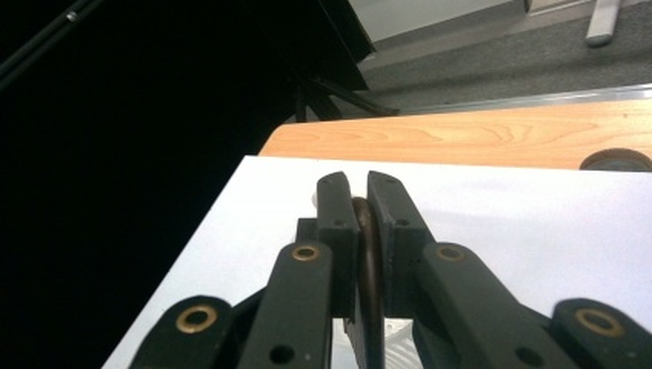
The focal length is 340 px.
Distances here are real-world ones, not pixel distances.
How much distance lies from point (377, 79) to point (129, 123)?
1204mm

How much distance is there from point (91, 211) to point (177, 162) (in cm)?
30.9

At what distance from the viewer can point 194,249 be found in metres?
0.560

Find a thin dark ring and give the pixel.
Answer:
(369,254)

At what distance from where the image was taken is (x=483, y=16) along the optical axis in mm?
1584

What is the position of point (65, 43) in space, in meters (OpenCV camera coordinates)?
(-0.751, -0.406, 0.959)

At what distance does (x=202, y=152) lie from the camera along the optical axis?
1.272 m

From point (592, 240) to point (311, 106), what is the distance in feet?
4.833

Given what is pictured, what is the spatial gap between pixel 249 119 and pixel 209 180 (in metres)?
0.319

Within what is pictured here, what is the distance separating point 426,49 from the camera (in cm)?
168.7

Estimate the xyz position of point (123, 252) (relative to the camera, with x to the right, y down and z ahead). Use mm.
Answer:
(-655, 224, 1081)

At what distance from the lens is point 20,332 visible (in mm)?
907

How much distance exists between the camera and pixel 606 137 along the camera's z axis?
0.311 metres

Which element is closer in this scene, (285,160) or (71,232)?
(285,160)

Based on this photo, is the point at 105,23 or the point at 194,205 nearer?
the point at 105,23

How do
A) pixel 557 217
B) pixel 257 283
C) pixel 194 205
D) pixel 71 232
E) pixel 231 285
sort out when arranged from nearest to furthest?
pixel 557 217
pixel 257 283
pixel 231 285
pixel 71 232
pixel 194 205

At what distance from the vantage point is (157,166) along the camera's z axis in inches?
45.35

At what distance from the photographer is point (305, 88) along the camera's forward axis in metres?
1.563
